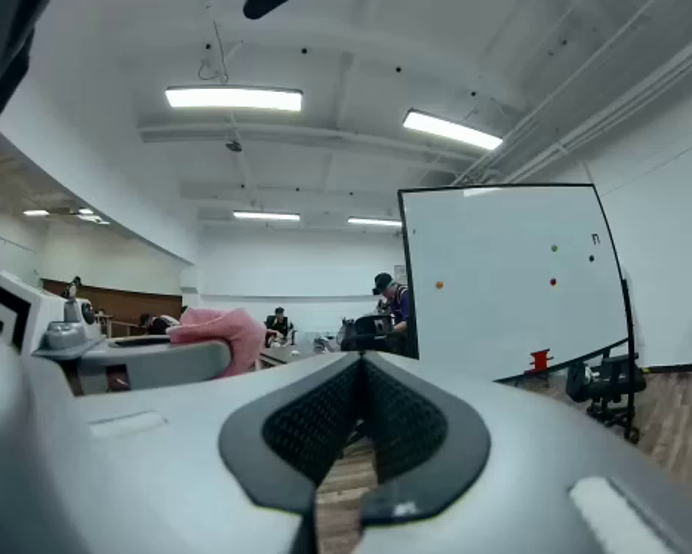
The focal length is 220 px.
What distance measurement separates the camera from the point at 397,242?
545.9cm

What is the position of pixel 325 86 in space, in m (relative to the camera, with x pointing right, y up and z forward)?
(-0.279, 2.166, 2.018)

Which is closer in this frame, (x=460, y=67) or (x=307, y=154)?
(x=460, y=67)

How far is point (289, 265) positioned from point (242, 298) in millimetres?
1287

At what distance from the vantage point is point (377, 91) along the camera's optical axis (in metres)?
2.070

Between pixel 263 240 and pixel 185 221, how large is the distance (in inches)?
69.00

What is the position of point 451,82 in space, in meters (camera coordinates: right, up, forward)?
(1.208, 2.225, 1.828)

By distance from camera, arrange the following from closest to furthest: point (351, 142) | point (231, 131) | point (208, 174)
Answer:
point (231, 131), point (351, 142), point (208, 174)

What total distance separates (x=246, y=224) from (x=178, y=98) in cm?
380.2

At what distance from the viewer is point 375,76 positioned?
186.3 centimetres

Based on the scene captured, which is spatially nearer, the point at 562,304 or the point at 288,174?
the point at 562,304

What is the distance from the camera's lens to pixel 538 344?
76.5 centimetres

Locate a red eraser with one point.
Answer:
(538, 360)

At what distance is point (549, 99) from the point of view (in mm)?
1295

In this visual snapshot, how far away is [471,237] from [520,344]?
0.506 meters

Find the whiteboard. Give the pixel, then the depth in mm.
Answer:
(508, 276), 825 mm

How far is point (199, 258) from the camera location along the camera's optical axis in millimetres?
4771

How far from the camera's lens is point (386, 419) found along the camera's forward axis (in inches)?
3.73

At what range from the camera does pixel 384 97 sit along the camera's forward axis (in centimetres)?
215.0
